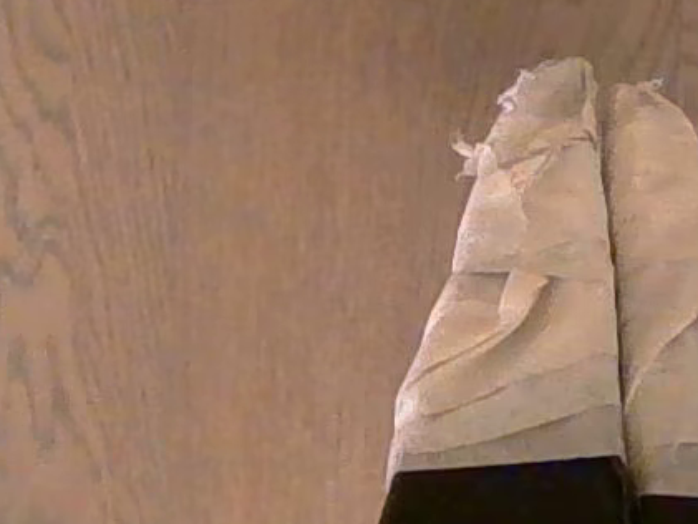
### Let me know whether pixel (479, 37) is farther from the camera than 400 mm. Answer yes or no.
Yes

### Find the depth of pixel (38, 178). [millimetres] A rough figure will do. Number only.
607

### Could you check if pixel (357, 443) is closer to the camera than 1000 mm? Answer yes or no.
Yes

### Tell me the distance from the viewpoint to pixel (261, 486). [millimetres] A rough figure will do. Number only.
615

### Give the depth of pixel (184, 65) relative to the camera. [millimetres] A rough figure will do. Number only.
582

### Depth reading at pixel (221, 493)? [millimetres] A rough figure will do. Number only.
620

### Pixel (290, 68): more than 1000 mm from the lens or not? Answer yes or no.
No

